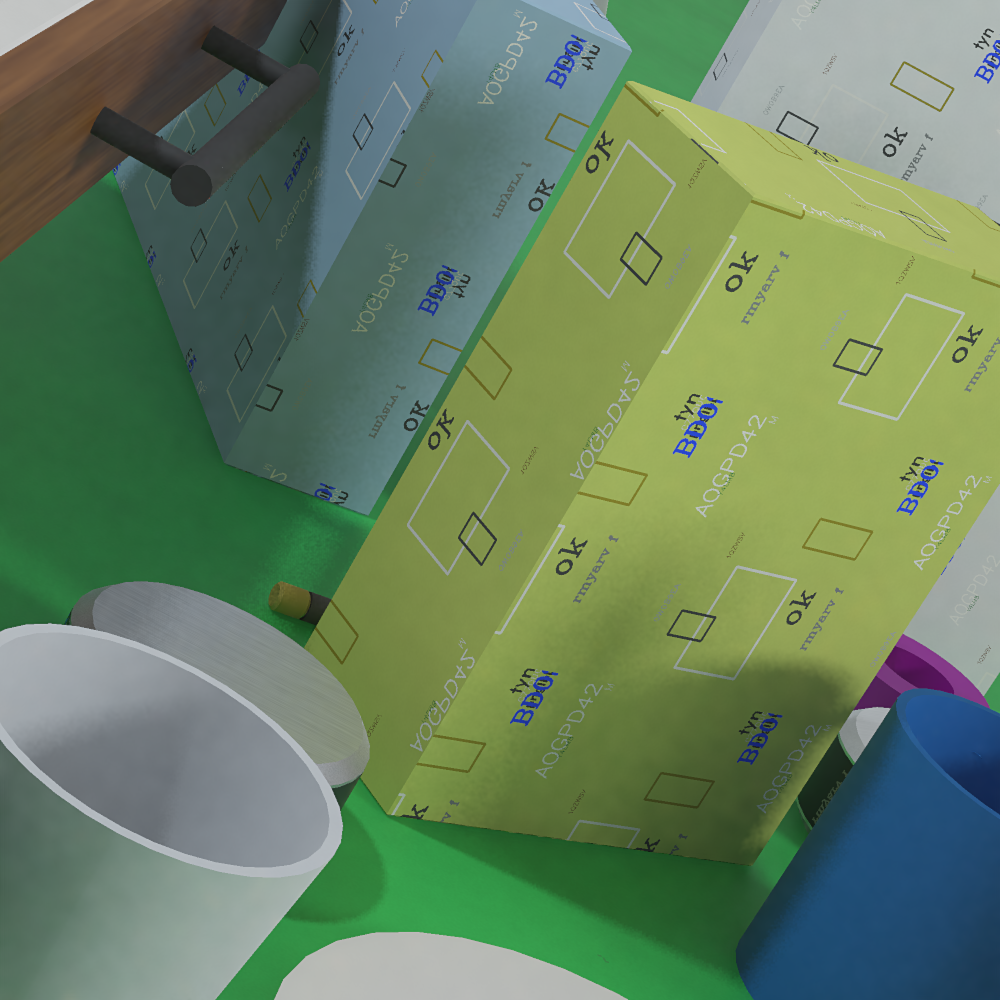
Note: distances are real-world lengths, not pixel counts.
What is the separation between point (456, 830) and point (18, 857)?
0.284 m

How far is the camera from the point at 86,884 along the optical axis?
585mm

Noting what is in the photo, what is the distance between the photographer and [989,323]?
33.49 inches

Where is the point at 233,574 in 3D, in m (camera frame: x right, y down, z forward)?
(-0.080, 0.022, 0.933)

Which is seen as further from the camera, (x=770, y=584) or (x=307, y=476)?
(x=307, y=476)

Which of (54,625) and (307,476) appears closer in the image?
(54,625)

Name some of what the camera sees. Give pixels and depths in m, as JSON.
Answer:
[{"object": "box", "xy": [677, 493], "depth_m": 0.828}]

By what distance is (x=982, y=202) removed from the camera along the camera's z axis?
1.102 meters

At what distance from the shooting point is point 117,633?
2.544ft

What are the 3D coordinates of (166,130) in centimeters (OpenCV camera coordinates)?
(-12.5, -13.9, 116.4)

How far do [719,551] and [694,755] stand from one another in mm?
75

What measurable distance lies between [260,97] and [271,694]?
7.28 inches

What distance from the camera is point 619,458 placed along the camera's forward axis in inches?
31.88

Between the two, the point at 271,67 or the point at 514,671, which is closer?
the point at 514,671

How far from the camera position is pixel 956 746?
35.16 inches

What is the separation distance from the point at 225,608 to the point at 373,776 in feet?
0.223

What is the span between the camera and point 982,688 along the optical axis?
1.175 m

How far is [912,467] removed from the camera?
0.869 metres
